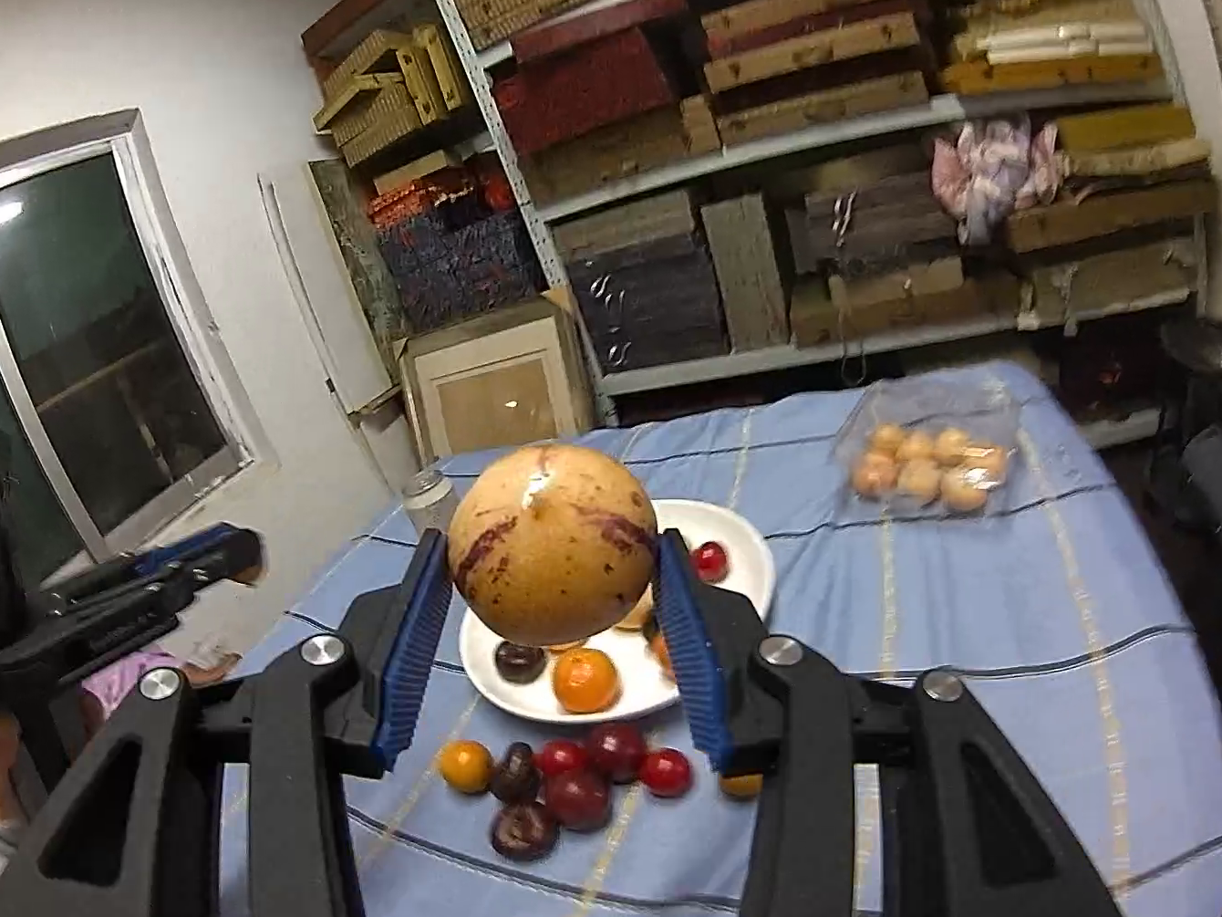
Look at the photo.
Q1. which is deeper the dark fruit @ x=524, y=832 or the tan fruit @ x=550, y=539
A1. dark fruit

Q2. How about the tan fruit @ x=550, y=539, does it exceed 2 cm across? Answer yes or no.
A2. Yes.

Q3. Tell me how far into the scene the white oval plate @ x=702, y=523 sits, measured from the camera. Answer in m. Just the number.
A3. 0.489

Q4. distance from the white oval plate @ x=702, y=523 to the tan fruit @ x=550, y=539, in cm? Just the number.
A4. 41.9

